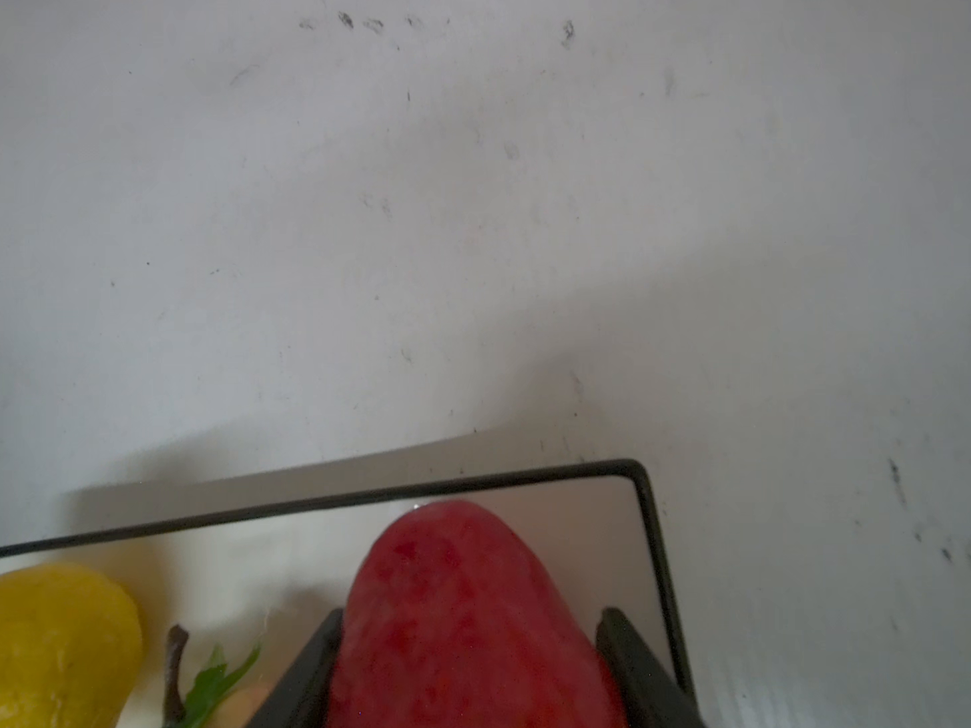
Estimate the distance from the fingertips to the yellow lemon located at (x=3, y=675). 104 millimetres
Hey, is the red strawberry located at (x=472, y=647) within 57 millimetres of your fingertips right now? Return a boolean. true
